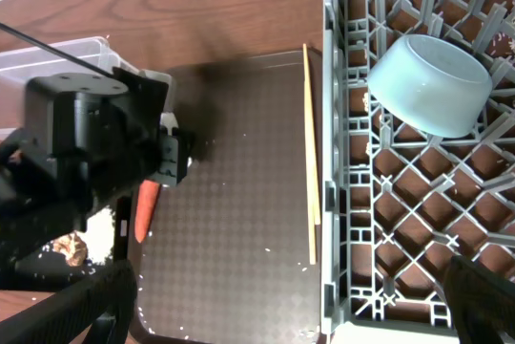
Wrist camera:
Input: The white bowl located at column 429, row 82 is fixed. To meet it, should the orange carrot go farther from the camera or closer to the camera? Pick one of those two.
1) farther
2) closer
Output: 2) closer
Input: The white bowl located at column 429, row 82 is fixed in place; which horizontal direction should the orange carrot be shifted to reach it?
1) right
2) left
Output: 1) right
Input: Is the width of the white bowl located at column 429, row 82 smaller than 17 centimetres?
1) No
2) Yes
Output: 2) Yes
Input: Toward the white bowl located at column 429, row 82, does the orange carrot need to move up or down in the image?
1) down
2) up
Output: 2) up
